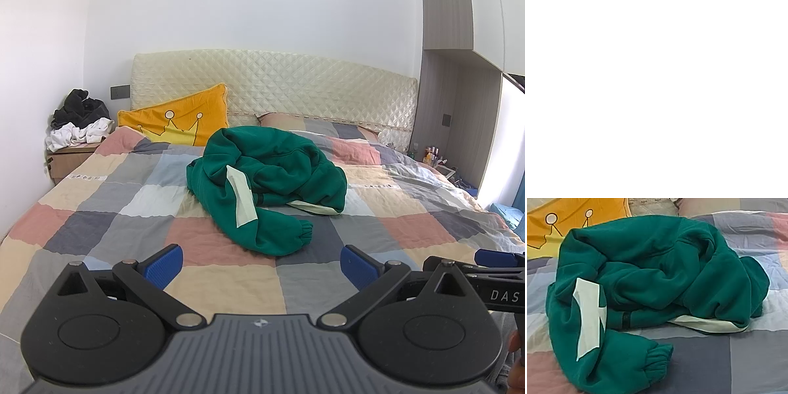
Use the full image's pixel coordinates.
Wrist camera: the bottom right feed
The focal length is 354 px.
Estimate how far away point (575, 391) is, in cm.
52.5
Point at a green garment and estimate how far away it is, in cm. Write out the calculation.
Location: (647, 289)
Endpoints: (551, 344), (724, 239)
Apparent size = √((724 - 551)² + (344 - 239)²) = 202 px
True size ≈ 38.3 cm
Distance = focal length × true size / apparent size = 354 × 38.3 / 202 = 67.1 cm
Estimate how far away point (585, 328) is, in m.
0.58
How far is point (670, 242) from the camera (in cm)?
73.7
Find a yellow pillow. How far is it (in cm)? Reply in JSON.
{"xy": [568, 218], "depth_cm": 127.3}
